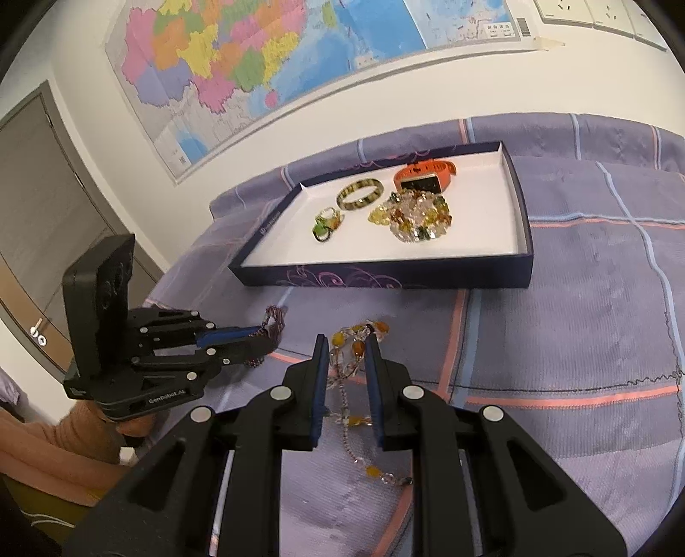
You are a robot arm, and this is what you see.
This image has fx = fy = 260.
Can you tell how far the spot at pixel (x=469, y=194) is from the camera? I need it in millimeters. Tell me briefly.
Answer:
238 mm or so.
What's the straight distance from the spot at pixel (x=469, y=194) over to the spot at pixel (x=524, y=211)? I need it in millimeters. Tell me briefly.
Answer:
About 94 mm.
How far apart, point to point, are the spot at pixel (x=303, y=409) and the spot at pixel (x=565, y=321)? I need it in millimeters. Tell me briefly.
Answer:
Best guess: 154 mm.
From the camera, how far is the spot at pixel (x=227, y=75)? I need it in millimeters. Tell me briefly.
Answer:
362 mm, roughly.
